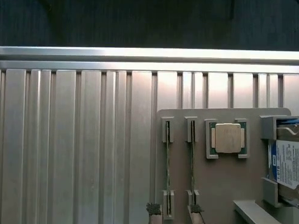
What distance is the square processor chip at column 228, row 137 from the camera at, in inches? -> 13.5 in
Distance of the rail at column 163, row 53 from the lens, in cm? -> 38.0 cm
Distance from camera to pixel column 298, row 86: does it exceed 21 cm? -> Yes
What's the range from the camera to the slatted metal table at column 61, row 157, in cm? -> 37.5 cm
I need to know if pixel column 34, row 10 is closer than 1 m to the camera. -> No
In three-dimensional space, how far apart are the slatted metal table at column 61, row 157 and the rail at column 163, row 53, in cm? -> 22.8 cm
